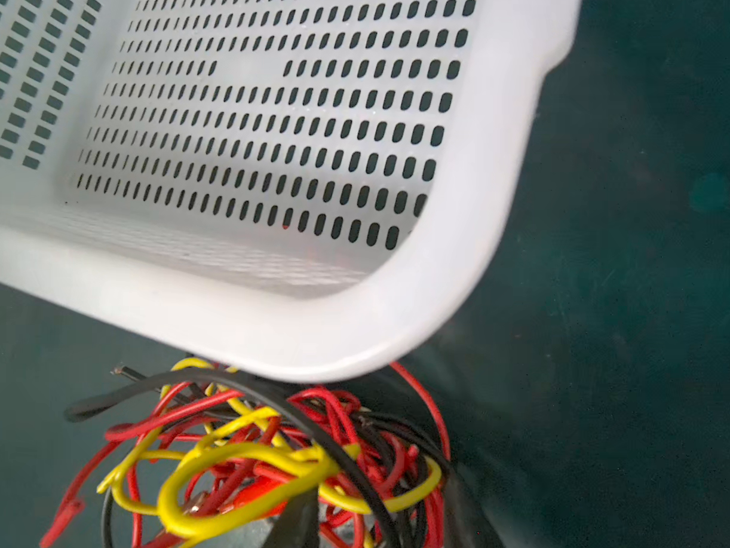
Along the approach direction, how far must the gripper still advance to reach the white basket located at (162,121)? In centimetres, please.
20.2
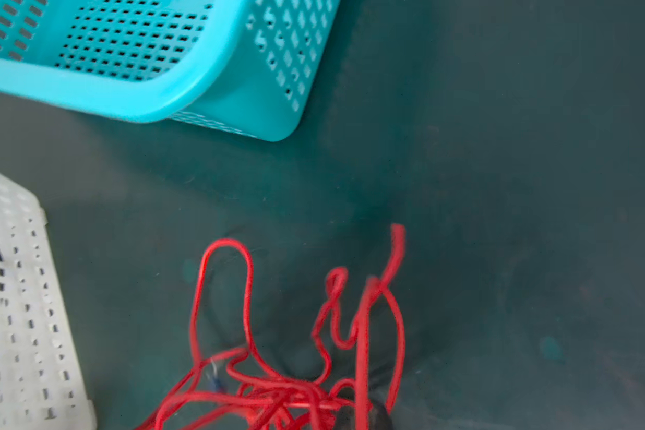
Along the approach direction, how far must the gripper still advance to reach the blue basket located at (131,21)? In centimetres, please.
28.5
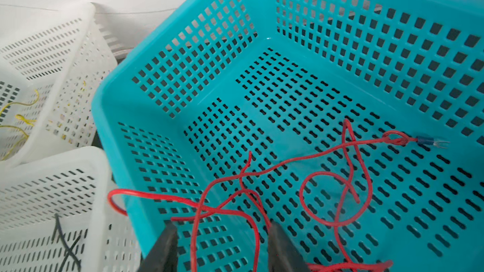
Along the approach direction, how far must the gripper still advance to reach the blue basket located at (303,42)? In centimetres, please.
24.2
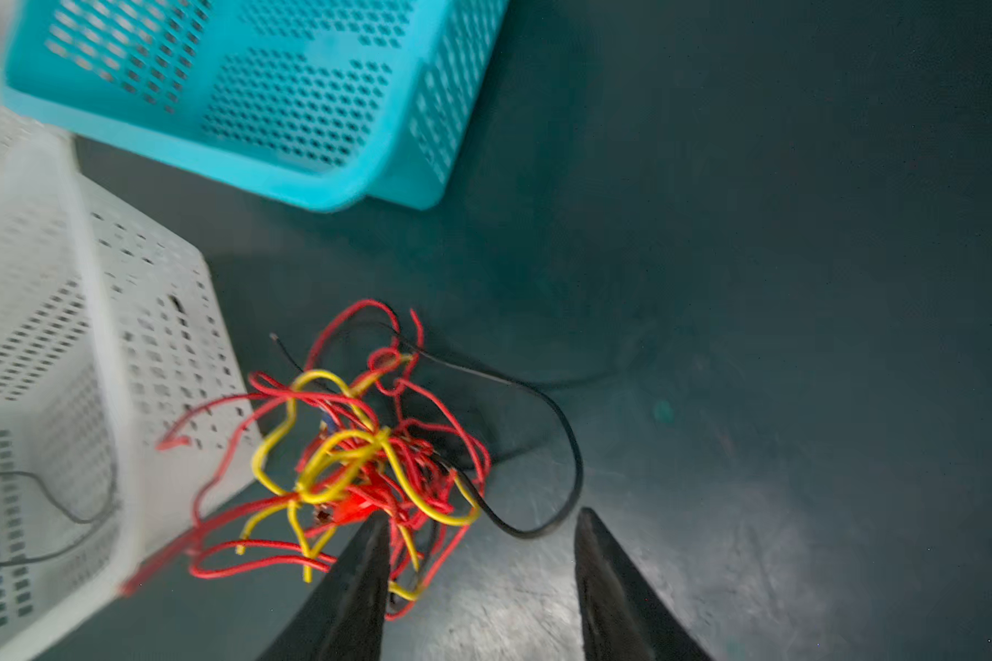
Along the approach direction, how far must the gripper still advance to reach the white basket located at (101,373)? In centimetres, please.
9.0
